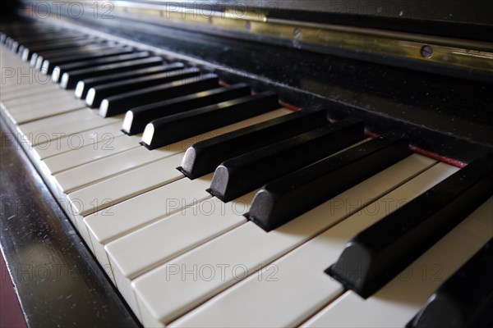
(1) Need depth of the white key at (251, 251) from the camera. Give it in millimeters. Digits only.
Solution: 235
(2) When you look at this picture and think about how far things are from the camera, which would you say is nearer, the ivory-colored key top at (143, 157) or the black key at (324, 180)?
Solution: black key
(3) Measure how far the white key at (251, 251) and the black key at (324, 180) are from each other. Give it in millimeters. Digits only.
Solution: 47
